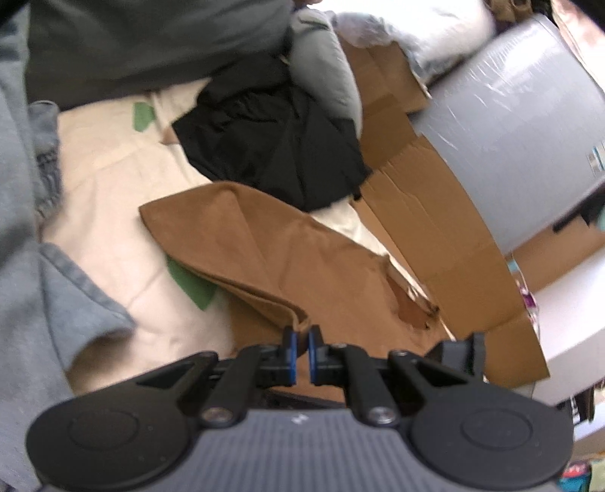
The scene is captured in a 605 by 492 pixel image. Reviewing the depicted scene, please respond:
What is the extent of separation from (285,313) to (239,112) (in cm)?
26.0

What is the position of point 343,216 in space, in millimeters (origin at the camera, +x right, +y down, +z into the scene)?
(66, -75, 429)

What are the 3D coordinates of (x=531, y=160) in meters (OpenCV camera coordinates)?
(0.513, -0.233, 0.435)

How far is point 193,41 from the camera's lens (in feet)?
0.761

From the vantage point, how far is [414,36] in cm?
37.7

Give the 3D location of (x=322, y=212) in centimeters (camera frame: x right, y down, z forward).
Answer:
(3.0, -7.4, 38.8)

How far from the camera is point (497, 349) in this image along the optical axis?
0.588 m

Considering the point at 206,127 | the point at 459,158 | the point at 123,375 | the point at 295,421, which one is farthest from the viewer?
the point at 459,158

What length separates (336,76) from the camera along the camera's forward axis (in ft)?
1.091

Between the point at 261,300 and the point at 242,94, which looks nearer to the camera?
the point at 261,300

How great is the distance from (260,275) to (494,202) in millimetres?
576

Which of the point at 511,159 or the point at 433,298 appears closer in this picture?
the point at 511,159

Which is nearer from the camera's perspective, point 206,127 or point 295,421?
point 295,421

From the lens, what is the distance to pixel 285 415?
0.060 m

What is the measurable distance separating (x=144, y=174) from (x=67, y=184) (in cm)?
8.0

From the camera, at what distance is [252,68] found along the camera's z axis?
0.304 m

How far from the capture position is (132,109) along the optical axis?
25.5 centimetres

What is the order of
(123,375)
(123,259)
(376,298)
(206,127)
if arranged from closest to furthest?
(123,375)
(123,259)
(206,127)
(376,298)

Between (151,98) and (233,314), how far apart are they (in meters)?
0.290

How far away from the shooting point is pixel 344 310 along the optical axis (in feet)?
1.081

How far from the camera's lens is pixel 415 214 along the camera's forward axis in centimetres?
60.4

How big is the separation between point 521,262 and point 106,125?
1.040 meters

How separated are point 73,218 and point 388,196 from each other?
0.590m
